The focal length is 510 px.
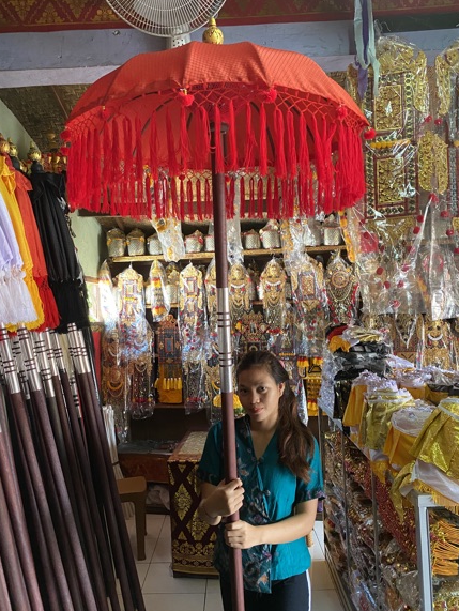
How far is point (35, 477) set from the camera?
1.72m

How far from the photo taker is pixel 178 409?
15.8 feet

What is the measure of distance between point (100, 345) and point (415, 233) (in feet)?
9.49

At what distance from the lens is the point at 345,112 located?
1194mm

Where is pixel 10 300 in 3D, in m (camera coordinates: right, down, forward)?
(-0.76, -0.02, 1.77)

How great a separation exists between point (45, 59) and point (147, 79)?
1.52 metres

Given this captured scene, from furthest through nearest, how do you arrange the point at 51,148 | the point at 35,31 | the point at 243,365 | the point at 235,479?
1. the point at 51,148
2. the point at 35,31
3. the point at 243,365
4. the point at 235,479

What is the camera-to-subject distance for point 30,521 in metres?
1.71

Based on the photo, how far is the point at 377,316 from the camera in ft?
9.68

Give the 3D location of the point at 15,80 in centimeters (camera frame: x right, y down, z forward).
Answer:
(-98, -103, 234)

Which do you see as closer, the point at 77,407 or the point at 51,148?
the point at 77,407

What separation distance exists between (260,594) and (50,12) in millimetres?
2457

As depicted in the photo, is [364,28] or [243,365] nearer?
[243,365]

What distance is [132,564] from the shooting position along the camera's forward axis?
1.99 meters

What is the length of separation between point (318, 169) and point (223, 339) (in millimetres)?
482

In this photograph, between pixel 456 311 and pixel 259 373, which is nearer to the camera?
pixel 259 373

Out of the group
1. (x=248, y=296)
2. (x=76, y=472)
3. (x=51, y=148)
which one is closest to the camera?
(x=76, y=472)

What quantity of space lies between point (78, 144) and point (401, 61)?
1748 millimetres

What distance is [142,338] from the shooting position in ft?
14.6

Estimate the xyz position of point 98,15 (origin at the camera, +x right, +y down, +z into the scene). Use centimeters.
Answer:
(-58, -130, 229)

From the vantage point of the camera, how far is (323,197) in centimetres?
157

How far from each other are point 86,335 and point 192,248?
212 cm

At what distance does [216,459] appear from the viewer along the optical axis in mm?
1488
